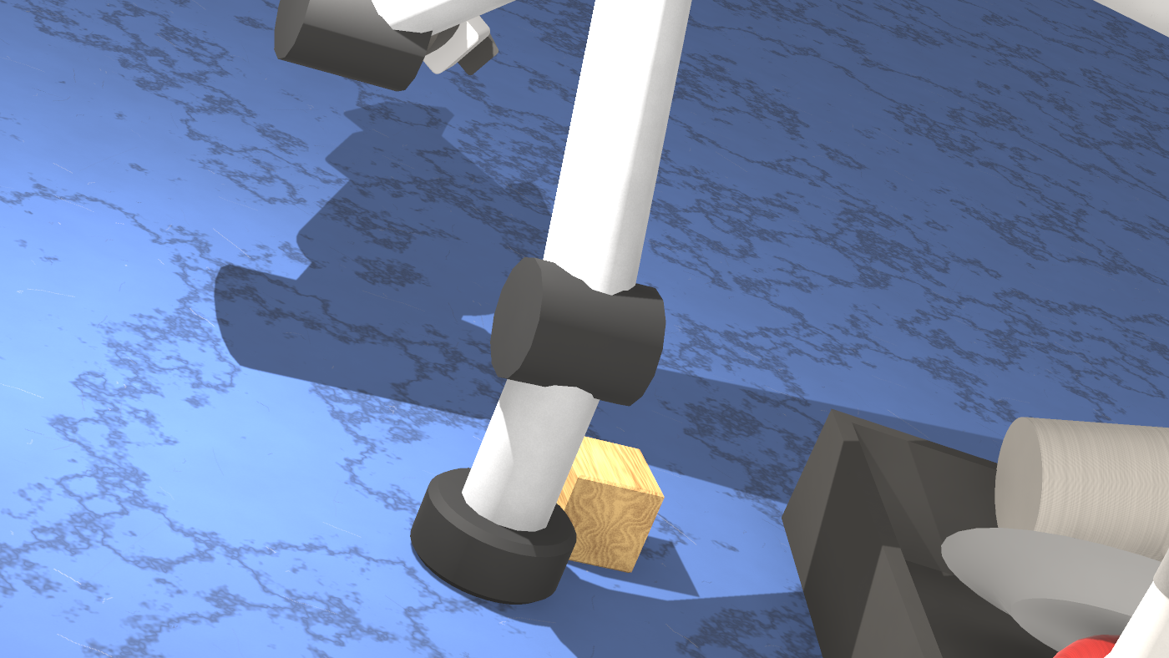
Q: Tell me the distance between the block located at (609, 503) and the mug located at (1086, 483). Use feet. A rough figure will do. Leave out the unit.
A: 1
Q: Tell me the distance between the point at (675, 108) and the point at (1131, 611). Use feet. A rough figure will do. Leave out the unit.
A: 3
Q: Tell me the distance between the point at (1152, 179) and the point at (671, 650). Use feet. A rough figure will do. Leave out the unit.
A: 5
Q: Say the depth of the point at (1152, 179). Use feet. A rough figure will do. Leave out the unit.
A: 9
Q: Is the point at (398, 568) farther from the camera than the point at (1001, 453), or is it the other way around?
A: point at (1001, 453)
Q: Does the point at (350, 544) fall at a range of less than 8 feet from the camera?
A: Yes
